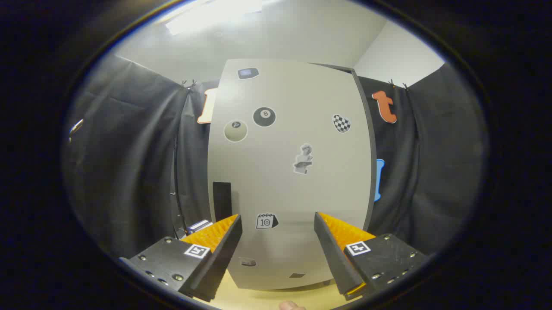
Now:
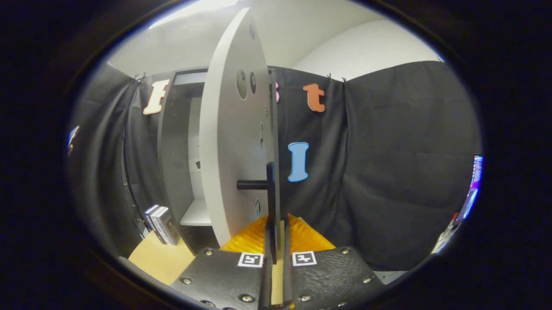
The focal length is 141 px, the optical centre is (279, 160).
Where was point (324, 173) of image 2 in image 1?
[397, 193]
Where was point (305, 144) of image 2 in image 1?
[381, 161]
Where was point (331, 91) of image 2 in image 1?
[398, 99]
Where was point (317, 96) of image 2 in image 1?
[386, 105]
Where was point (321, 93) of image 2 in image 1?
[389, 101]
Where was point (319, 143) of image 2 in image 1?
[394, 159]
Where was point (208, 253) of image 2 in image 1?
on the gripper
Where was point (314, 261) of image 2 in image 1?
on the gripper
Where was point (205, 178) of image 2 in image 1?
moved
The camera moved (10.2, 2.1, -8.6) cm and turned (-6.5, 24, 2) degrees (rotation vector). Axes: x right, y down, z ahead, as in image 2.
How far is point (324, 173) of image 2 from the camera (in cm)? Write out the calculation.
Match in image 1: (397, 193)
Lens distortion: too large to triangulate
Estimated depth ≈ 103.8 cm
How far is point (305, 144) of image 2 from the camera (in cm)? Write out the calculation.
Match in image 1: (381, 161)
Lens distortion: too large to triangulate
Estimated depth ≈ 99.4 cm
